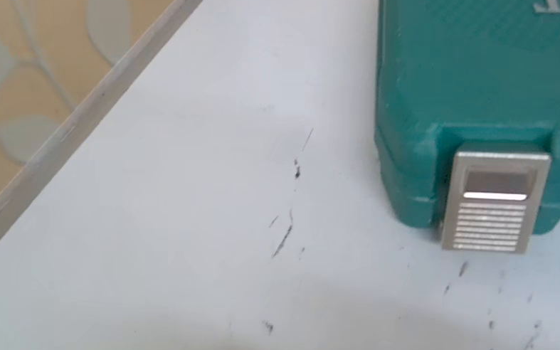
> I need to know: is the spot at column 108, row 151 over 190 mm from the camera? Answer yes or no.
Yes
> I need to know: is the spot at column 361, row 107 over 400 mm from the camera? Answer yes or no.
No
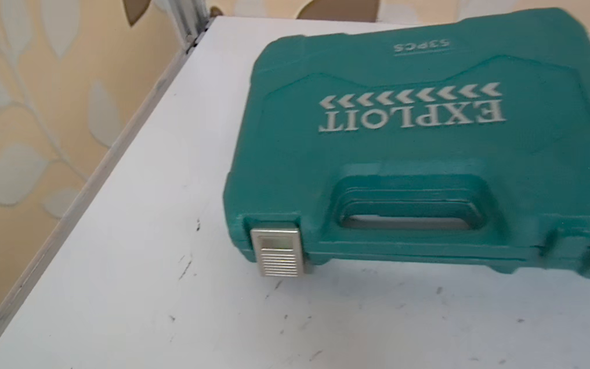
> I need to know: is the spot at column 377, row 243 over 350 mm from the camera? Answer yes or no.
No
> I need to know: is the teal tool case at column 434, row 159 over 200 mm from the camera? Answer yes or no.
Yes
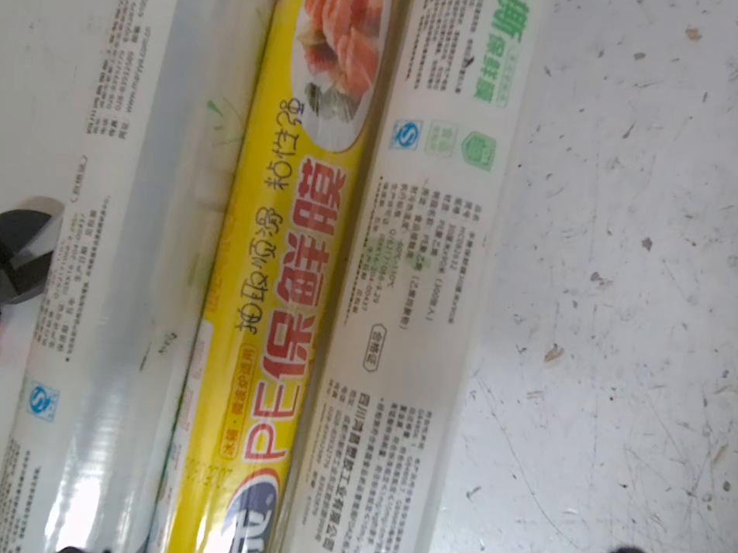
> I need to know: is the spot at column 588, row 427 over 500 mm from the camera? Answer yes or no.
No
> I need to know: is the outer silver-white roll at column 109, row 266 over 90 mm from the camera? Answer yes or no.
Yes
